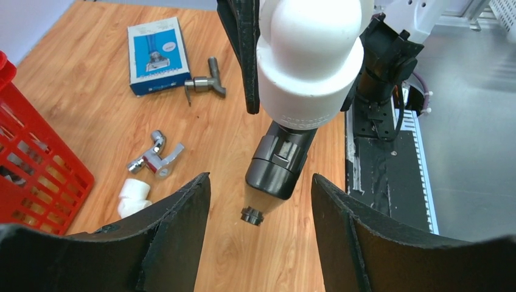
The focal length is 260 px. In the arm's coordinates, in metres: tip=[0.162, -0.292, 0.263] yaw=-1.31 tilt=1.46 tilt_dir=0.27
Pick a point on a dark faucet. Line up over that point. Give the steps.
Dark faucet: at (277, 163)
Spot straight below the gripper: (260, 179)
Error right in the image ≈ 0.009 m
Error up in the image ≈ -0.005 m, after correcting for the viewing angle (in raw pixels, the point is above the landing spot)
Image right, in the arm's axes = (cos(yaw), sin(yaw)) = (cos(-1.31), sin(-1.31)) = (0.258, -0.966)
Image up, in the arm's axes = (-sin(yaw), cos(yaw)) = (0.966, 0.258)
Move = error right * image right + error up * image up = 0.009 * (0.258, -0.966) + (-0.005) * (0.966, 0.258) = (-0.003, -0.010) m
Goal = tip + move = (0.162, -0.292) + (-0.003, -0.010) = (0.159, -0.302) m
Distance to move = sqrt((-0.003)^2 + (-0.010)^2) = 0.010 m
Lined up before moving (within 0.02 m)? 0.010 < 0.02, so yes
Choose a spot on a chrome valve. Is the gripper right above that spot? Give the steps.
Chrome valve: at (155, 159)
Spot straight below the gripper: (260, 179)
Error right in the image ≈ -0.181 m
Error up in the image ≈ 0.144 m
Image right, in the arm's axes = (cos(yaw), sin(yaw)) = (cos(-1.31), sin(-1.31)) = (0.258, -0.966)
Image up, in the arm's axes = (-sin(yaw), cos(yaw)) = (0.966, 0.258)
Move = error right * image right + error up * image up = -0.181 * (0.258, -0.966) + 0.144 * (0.966, 0.258) = (0.092, 0.212) m
Goal = tip + move = (0.162, -0.292) + (0.092, 0.212) = (0.254, -0.080) m
Distance to move = sqrt(0.092^2 + 0.212^2) = 0.231 m
Lined up (within 0.02 m)? 0.231 >= 0.02, so no
